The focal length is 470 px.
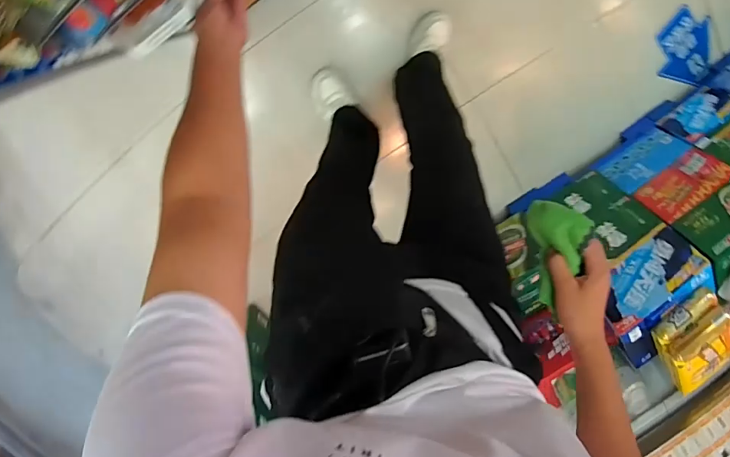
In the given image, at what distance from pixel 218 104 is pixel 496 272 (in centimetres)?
47.3

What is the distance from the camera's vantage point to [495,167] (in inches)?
58.70

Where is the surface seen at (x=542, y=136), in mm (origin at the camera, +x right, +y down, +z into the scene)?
(573, -293, 1429)

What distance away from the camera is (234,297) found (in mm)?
341

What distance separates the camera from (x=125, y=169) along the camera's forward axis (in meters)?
1.373

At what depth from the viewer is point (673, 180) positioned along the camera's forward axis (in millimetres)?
1132

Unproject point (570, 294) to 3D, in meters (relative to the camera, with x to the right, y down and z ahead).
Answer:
(0.235, 0.079, 0.501)

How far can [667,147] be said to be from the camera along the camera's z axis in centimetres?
122.9

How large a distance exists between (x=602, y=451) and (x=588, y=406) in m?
0.056

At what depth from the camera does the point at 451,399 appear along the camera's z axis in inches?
14.89

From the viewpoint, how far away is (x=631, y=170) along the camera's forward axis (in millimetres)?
1254

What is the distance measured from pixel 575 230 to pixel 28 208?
4.988 feet

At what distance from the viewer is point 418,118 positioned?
3.254ft

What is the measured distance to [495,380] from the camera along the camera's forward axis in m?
0.404

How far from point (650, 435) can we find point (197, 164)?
3.746ft

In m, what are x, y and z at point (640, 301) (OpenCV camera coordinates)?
(0.619, 0.176, 0.930)
